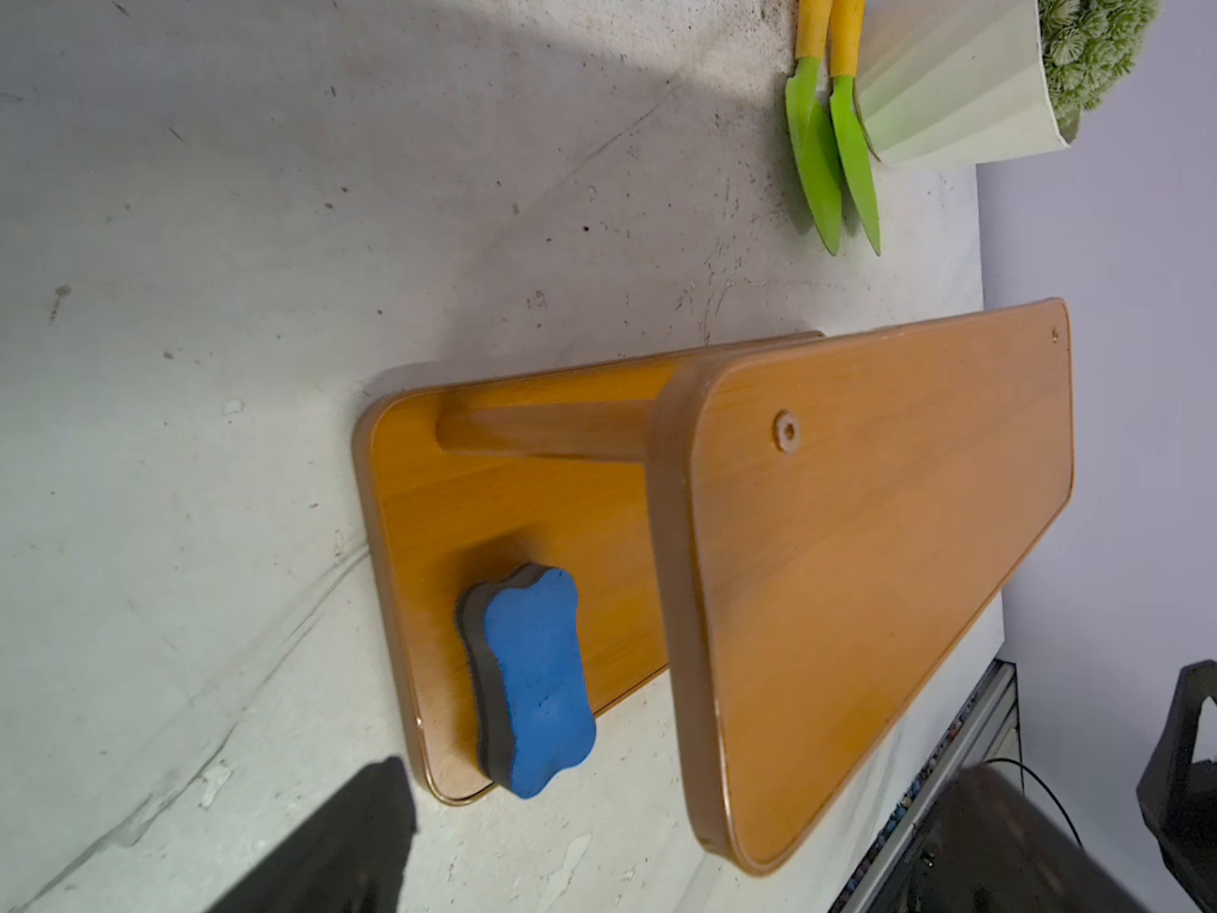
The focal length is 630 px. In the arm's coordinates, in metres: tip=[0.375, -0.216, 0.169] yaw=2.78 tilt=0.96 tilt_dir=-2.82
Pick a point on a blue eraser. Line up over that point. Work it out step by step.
Blue eraser: at (517, 616)
Going straight down, the gripper lands at: (324, 640)
Error right in the image ≈ 0.050 m
Error up in the image ≈ 0.004 m
Image right, in the arm's axes = (cos(yaw), sin(yaw)) = (cos(2.78), sin(2.78)) = (-0.935, 0.354)
Image up, in the arm's axes = (-sin(yaw), cos(yaw)) = (-0.354, -0.935)
Move = error right * image right + error up * image up = 0.050 * (-0.935, 0.354) + 0.004 * (-0.354, -0.935) = (-0.048, 0.014) m
Target = tip + move = (0.375, -0.216) + (-0.048, 0.014) = (0.327, -0.202) m
Distance to move = sqrt((-0.048)^2 + 0.014^2) = 0.050 m
Lined up before moving (within 0.02 m)? 0.050 >= 0.02, so no
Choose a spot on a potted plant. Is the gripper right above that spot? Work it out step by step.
Potted plant: at (1004, 41)
Going straight down, the gripper lands at: (324, 640)
Error right in the image ≈ 0.317 m
Error up in the image ≈ 0.291 m
Image right, in the arm's axes = (cos(yaw), sin(yaw)) = (cos(2.78), sin(2.78)) = (-0.935, 0.354)
Image up, in the arm's axes = (-sin(yaw), cos(yaw)) = (-0.354, -0.935)
Move = error right * image right + error up * image up = 0.317 * (-0.935, 0.354) + 0.291 * (-0.354, -0.935) = (-0.399, -0.160) m
Target = tip + move = (0.375, -0.216) + (-0.399, -0.160) = (-0.024, -0.376) m
Distance to move = sqrt((-0.399)^2 + (-0.160)^2) = 0.430 m
Lined up (within 0.02 m)? 0.430 >= 0.02, so no
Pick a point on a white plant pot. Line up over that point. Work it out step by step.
White plant pot: at (954, 96)
Going straight down, the gripper lands at: (324, 640)
Error right in the image ≈ 0.332 m
Error up in the image ≈ 0.279 m
Image right, in the arm's axes = (cos(yaw), sin(yaw)) = (cos(2.78), sin(2.78)) = (-0.935, 0.354)
Image up, in the arm's axes = (-sin(yaw), cos(yaw)) = (-0.354, -0.935)
Move = error right * image right + error up * image up = 0.332 * (-0.935, 0.354) + 0.279 * (-0.354, -0.935) = (-0.409, -0.143) m
Target = tip + move = (0.375, -0.216) + (-0.409, -0.143) = (-0.034, -0.359) m
Distance to move = sqrt((-0.409)^2 + (-0.143)^2) = 0.433 m
Lined up before moving (within 0.02 m)? 0.433 >= 0.02, so no
